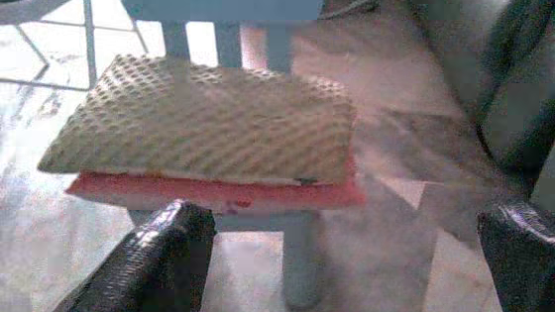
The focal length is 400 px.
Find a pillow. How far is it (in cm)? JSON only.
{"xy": [166, 117], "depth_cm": 55.4}
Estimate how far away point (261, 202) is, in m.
0.547
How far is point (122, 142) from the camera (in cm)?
52.8
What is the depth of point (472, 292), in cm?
85.0
